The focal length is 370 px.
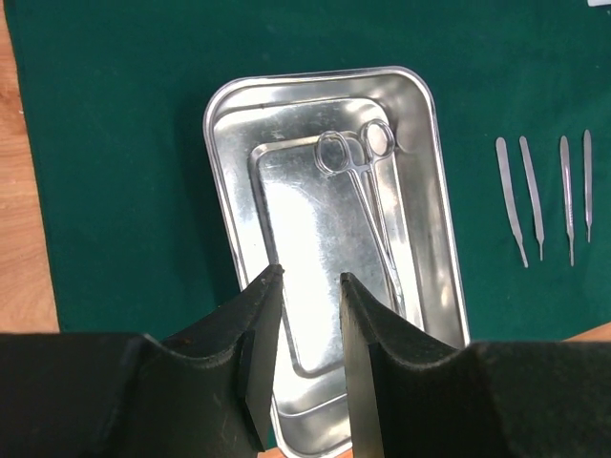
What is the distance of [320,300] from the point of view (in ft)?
0.913

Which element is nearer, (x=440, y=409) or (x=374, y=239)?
(x=440, y=409)

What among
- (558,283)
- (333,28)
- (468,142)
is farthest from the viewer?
(558,283)

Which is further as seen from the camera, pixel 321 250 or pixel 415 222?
pixel 415 222

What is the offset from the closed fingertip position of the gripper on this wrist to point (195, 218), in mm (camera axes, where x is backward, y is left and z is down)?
(-91, 74, -27)

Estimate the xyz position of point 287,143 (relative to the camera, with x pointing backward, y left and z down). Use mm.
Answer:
(-264, 17, -63)

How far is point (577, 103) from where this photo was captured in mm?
386

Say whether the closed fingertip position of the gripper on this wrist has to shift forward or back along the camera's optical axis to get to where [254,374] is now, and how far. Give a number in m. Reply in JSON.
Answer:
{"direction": "back", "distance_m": 0.065}

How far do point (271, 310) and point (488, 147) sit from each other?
0.995 feet

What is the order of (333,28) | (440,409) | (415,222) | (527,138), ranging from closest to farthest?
(440,409)
(333,28)
(415,222)
(527,138)

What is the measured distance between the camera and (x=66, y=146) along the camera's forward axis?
0.692 ft

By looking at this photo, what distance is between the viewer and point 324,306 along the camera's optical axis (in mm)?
280

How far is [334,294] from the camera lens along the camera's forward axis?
283 millimetres

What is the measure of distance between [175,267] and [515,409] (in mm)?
231

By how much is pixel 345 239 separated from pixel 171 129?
143mm

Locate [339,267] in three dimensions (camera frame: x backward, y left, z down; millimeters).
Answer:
(-283, -21, 27)

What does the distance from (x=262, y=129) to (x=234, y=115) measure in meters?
0.020

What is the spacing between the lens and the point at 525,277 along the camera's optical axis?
36.5 cm

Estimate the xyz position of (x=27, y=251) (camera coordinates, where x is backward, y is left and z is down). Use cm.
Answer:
(-20.6, 15.9, 1.1)

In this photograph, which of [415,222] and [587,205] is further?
[587,205]

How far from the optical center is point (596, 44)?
0.394m

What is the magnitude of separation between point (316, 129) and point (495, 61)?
19.6 cm

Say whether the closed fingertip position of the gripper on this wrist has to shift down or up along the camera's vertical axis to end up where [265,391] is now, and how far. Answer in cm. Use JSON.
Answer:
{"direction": "down", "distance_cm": 2.7}

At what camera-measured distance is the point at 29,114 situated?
0.667ft

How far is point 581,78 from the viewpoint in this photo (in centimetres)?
38.7

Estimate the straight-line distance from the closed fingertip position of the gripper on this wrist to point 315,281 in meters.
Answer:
0.128

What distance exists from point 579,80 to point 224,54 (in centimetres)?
37.1
